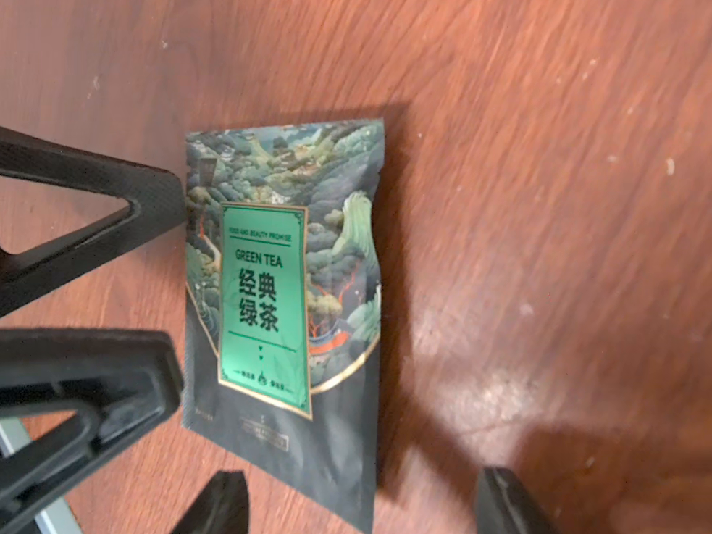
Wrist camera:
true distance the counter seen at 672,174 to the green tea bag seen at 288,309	8.8 cm.
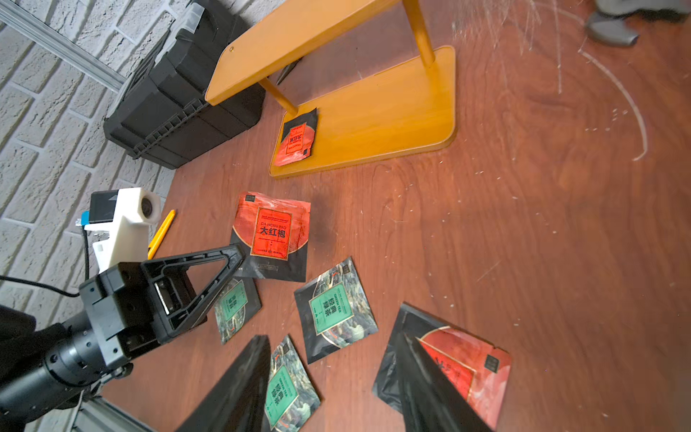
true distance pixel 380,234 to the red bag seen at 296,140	22.4 cm.
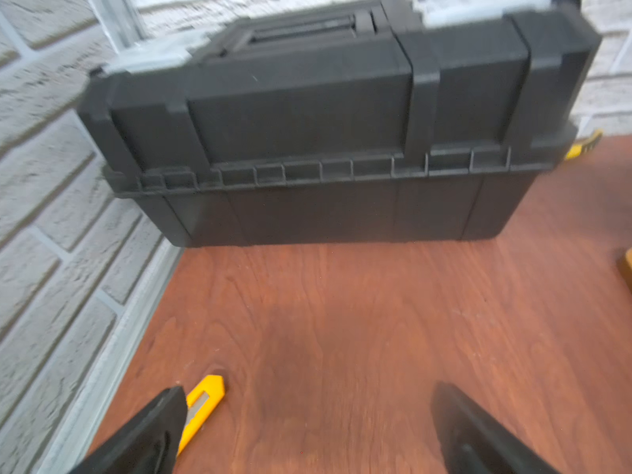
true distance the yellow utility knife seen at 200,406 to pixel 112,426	8.6 cm.
